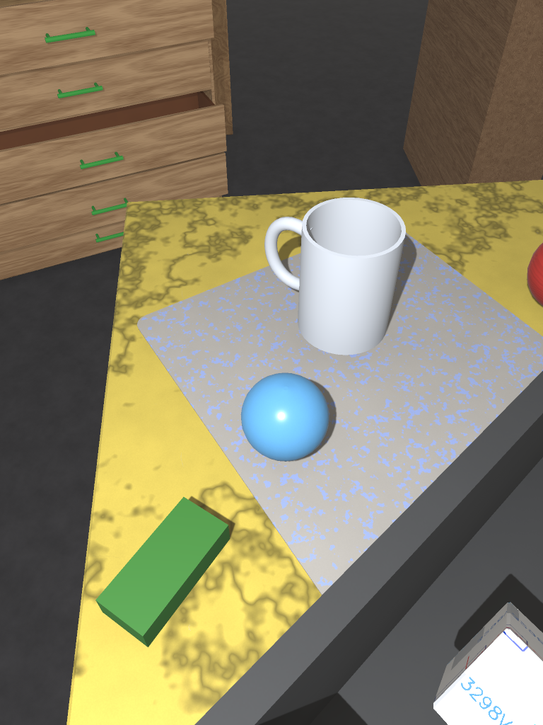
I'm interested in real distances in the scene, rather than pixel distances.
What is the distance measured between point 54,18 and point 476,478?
4.937 feet

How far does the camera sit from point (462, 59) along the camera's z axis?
1733mm

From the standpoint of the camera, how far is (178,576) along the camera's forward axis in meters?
0.329

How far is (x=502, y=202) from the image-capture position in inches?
23.80

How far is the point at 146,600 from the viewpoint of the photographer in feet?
1.049

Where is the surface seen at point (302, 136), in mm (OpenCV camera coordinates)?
(126, -905, 2414)

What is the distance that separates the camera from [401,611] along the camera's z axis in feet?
1.006

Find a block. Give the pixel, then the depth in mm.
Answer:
[164,571], 331 mm

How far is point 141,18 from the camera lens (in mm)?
1443

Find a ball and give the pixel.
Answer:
(285, 417)

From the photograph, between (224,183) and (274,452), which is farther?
(224,183)

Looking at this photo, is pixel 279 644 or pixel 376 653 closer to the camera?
pixel 279 644

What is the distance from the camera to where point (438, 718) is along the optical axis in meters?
0.296

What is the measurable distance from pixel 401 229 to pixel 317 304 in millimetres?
78

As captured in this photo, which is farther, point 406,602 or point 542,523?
point 542,523

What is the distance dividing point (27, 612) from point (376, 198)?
1.026 metres

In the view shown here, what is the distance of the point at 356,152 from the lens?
2.331m

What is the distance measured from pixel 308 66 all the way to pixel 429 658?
118.22 inches

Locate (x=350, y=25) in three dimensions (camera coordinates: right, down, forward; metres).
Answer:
(0.425, -1.811, 3.235)
